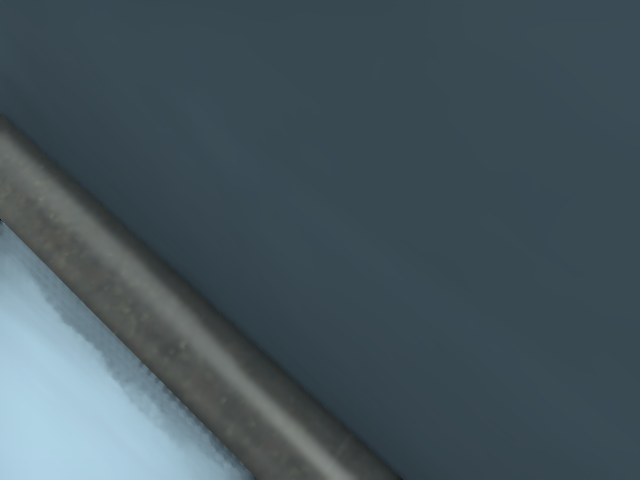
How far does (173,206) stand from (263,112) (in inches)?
14.02

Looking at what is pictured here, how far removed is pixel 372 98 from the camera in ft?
0.64

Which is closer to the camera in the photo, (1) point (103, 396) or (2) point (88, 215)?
(1) point (103, 396)

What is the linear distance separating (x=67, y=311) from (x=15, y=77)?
0.34m

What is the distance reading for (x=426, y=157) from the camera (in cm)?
19.7

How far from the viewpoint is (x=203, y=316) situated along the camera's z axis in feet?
3.33

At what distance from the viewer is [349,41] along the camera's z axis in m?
0.18

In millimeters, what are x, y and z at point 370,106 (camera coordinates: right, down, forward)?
(19, -50, 199)

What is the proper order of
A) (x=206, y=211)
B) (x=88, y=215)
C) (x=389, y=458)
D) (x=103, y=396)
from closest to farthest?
(x=103, y=396) < (x=206, y=211) < (x=389, y=458) < (x=88, y=215)

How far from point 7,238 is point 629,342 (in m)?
0.86

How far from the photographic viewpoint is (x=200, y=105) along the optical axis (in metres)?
0.32

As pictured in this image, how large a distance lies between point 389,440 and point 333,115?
0.58 metres

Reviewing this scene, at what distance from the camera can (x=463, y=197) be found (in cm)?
19.9

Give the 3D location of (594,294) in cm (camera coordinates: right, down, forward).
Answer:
(9.6, 1.9, 18.6)

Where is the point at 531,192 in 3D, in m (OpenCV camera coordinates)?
(0.068, -0.015, 0.171)

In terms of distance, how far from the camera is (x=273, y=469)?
89.9 centimetres

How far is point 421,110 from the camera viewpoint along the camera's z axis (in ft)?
0.59

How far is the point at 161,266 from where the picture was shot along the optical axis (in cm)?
106.2

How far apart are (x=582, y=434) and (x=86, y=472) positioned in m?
0.23

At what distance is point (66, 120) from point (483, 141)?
0.64m

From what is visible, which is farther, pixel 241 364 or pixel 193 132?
pixel 241 364

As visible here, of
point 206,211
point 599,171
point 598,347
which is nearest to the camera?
point 599,171

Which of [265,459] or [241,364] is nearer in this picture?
[265,459]
